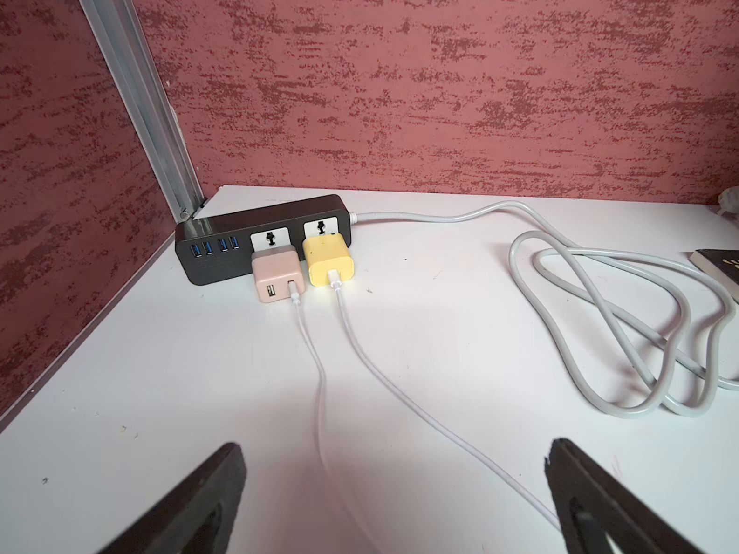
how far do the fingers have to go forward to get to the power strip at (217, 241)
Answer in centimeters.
The power strip at (217, 241) is 20.2 centimeters ahead.
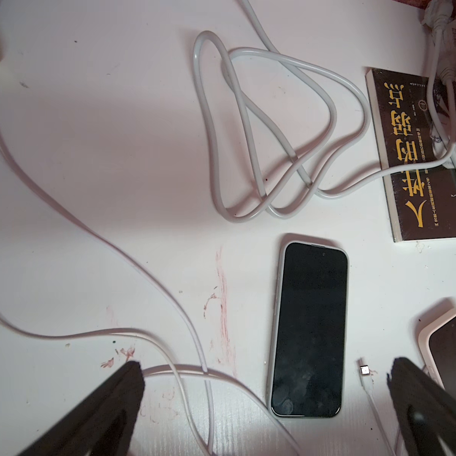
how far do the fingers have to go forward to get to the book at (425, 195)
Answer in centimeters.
The book at (425, 195) is 22.8 centimeters ahead.
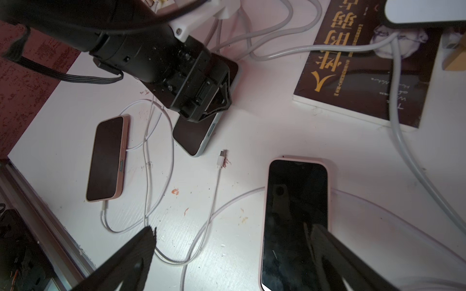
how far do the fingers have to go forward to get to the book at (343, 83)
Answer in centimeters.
The book at (343, 83) is 17.5 centimeters ahead.
